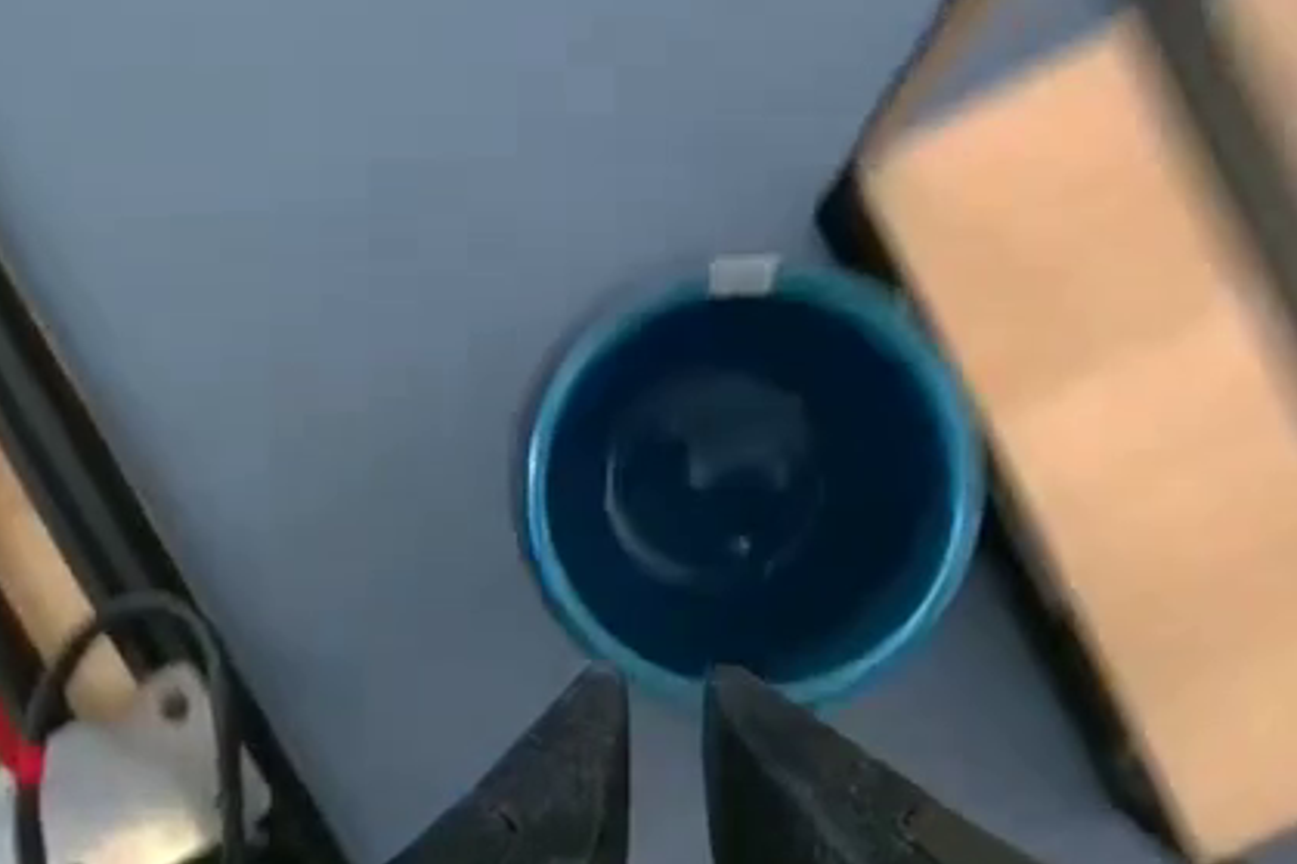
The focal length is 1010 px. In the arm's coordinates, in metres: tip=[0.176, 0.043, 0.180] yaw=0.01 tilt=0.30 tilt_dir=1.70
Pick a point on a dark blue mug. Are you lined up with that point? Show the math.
Dark blue mug: at (747, 475)
Where the gripper would land: (637, 567)
Offset right in the image ≈ 0.031 m
Offset up in the image ≈ 0.026 m
Image right, in the arm's axes = (cos(yaw), sin(yaw)) = (cos(0.01), sin(0.01)) = (1.000, 0.010)
Image up, in the arm's axes = (-sin(yaw), cos(yaw)) = (-0.010, 1.000)
Move = offset right × image right + offset up × image up = 0.031 × (1.000, 0.010) + 0.026 × (-0.010, 1.000) = (0.031, 0.026) m
New position = tip + move = (0.176, 0.043) + (0.031, 0.026) = (0.207, 0.069) m
Distance to move = √(0.031² + 0.026²) = 0.040 m
Lined up (within 0.02 m)? 0.040 ≥ 0.02, so no
